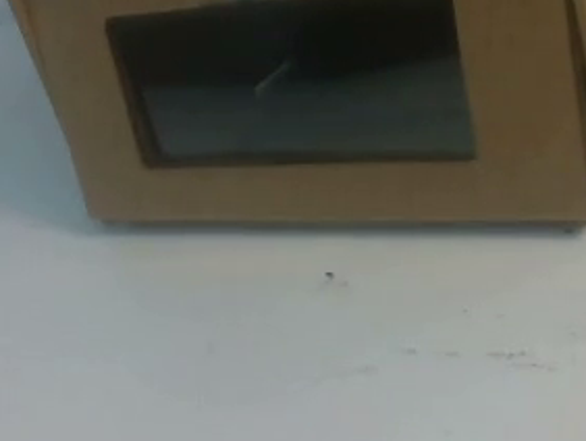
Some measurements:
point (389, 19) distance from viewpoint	0.529 m.
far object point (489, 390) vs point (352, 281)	Point (352, 281).
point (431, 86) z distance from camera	0.536 m.
